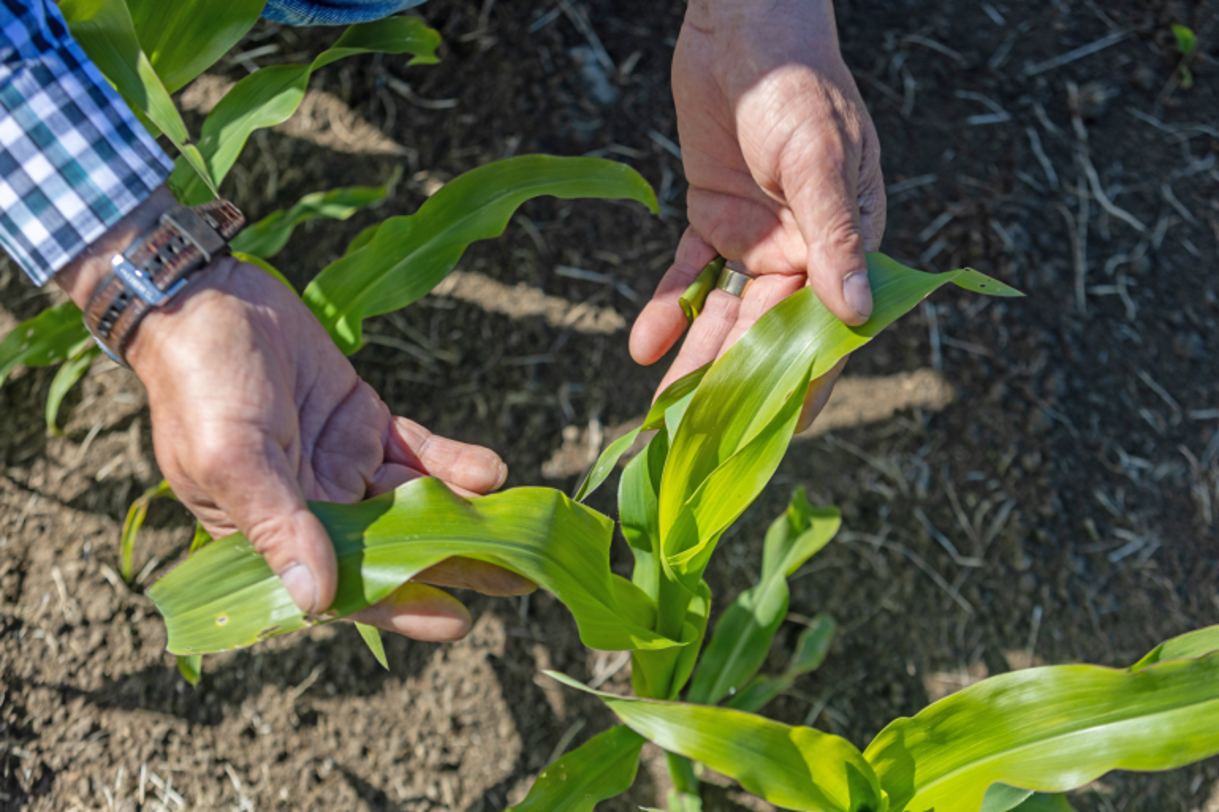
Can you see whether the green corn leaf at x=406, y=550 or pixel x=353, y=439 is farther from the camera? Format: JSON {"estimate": "pixel x=353, y=439"}
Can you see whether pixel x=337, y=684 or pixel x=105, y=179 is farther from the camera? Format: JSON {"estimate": "pixel x=337, y=684"}
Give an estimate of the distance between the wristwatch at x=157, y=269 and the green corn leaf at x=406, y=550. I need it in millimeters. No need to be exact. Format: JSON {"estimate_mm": 134}
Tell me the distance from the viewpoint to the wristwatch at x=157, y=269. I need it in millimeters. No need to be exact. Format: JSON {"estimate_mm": 332}
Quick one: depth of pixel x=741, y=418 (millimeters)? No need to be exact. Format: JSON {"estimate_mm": 363}
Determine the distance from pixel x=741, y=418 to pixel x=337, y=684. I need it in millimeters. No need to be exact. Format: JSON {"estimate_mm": 257}
